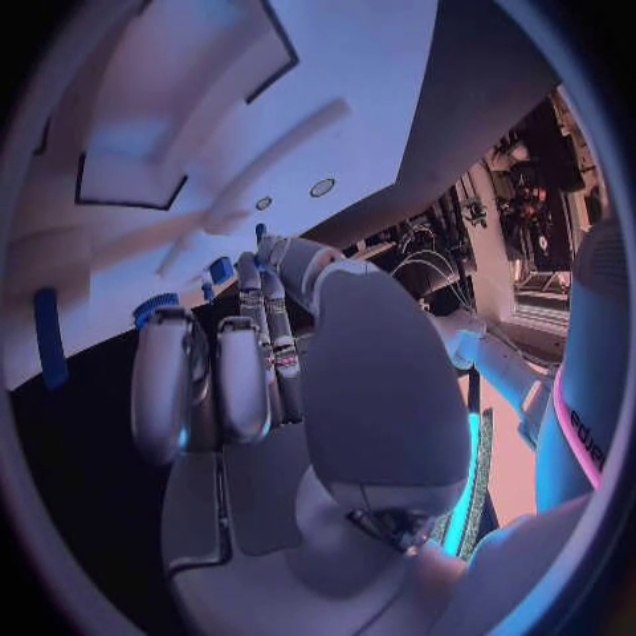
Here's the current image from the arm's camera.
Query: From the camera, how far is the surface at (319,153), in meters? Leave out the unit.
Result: 0.095
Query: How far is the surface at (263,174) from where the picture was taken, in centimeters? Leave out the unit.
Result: 9.0
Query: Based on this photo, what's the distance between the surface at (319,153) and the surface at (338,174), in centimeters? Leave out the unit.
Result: 4.3
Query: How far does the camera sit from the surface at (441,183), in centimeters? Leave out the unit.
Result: 27.0
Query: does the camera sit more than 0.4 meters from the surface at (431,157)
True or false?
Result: false
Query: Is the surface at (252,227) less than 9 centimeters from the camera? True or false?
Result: false
